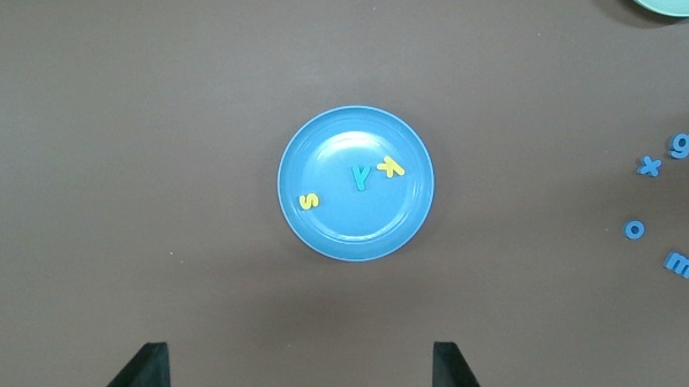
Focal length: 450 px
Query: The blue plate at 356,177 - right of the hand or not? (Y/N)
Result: Y
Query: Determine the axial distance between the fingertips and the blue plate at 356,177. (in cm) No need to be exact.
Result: 42
